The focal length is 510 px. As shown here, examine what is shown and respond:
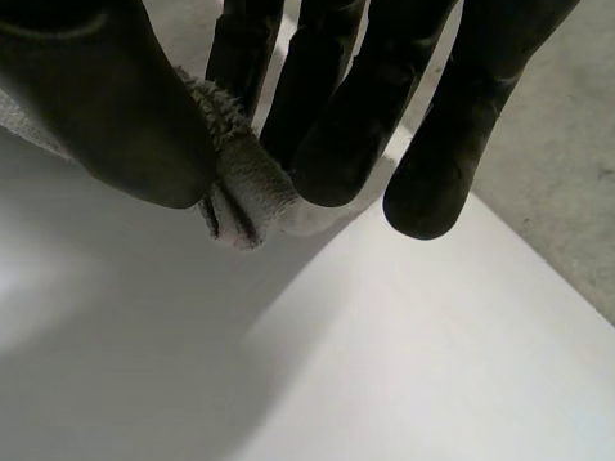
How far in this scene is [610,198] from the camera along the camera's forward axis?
556 mm

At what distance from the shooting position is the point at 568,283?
0.593 metres

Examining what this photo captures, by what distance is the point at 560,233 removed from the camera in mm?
585

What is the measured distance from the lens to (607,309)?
0.587m

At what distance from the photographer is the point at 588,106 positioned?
1.775 feet

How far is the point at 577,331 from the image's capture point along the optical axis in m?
0.493

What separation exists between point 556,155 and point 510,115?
0.211 feet

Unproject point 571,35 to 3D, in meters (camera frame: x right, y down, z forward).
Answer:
(0.262, -0.195, 0.530)

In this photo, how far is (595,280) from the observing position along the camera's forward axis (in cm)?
58.4

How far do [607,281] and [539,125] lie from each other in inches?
7.33

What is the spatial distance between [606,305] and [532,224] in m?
0.119

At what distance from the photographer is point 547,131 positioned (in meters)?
0.563

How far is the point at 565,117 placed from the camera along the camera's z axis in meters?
0.552

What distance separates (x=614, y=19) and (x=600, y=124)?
0.098m

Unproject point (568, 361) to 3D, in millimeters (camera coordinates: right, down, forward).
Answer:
(209, 105, 425)

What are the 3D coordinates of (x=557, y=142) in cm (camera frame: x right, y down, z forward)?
(26.4, -9.3, 56.1)
